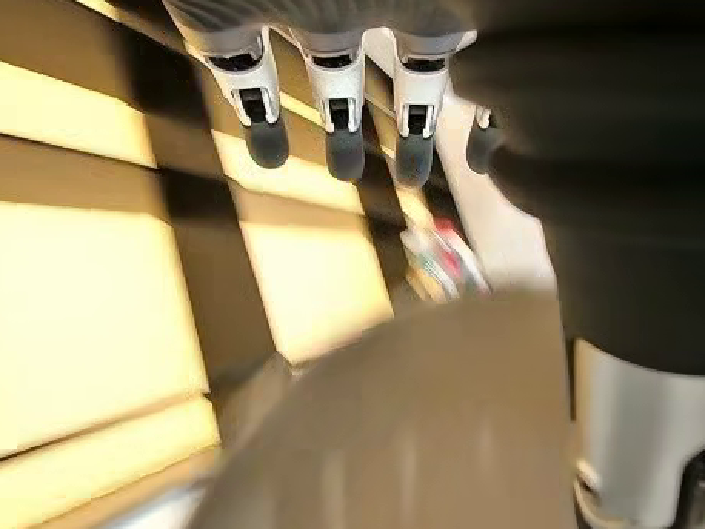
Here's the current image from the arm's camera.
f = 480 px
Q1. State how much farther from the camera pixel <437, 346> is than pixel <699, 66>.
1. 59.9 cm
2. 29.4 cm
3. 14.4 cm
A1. 3

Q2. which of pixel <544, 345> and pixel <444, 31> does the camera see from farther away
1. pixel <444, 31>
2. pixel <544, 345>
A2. 2

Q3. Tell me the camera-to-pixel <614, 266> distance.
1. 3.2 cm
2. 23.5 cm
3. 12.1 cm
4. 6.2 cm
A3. 4

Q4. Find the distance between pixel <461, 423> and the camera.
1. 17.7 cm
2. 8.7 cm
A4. 1

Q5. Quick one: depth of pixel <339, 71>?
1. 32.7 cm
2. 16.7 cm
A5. 2

